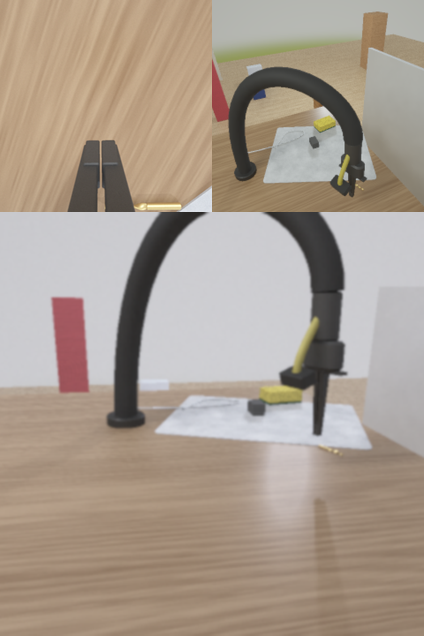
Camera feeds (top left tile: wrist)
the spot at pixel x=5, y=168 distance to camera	177mm
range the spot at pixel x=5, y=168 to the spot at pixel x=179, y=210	142mm
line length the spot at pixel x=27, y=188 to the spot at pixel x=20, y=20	126mm
